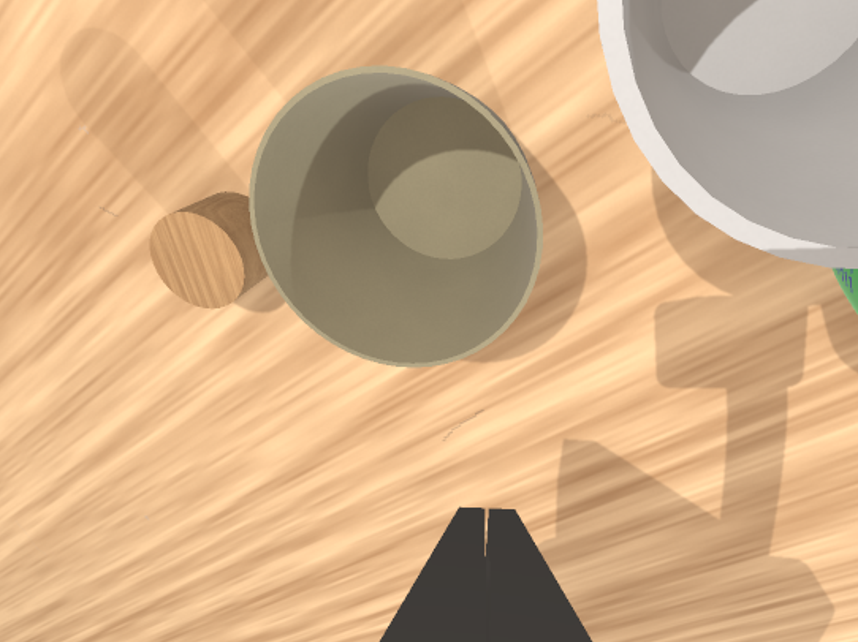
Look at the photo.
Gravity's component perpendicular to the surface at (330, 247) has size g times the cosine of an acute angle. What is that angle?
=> approx. 80°
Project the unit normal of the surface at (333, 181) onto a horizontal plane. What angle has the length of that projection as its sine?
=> approx. 80°
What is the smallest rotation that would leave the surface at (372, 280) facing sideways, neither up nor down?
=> approx. 10°
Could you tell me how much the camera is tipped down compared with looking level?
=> approx. 61°
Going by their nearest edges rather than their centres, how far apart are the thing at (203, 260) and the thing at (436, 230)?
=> approx. 1.2 inches
